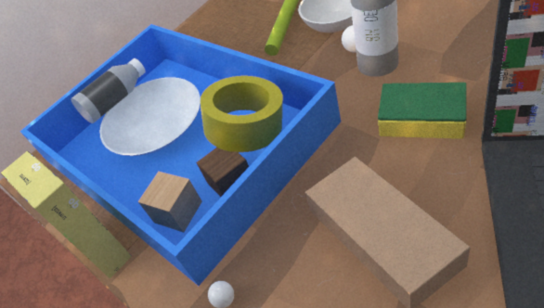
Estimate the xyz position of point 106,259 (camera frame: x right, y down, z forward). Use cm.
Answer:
(-20.7, 13.2, 54.8)

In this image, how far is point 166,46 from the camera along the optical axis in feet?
2.695

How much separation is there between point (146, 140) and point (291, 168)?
0.848 feet

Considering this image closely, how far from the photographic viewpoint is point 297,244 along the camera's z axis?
544 millimetres

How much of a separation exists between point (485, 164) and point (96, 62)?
3.134 ft

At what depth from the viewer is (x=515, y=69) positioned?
0.492 m

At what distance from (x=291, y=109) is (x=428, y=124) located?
0.197 metres

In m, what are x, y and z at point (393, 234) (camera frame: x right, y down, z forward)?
(0.123, 0.083, 0.481)

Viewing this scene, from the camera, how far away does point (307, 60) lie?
76.1cm

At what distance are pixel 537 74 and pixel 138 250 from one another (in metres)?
0.503

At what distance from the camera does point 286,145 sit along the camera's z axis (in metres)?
0.566

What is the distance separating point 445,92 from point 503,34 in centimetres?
13.5

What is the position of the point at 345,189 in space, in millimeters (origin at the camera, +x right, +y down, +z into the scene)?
(83, 41, 529)

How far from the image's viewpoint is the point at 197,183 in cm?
63.6

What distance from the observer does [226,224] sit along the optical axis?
1.736 ft

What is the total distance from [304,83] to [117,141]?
1.029 feet

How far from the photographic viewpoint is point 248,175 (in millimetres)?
529

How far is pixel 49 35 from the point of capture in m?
1.022
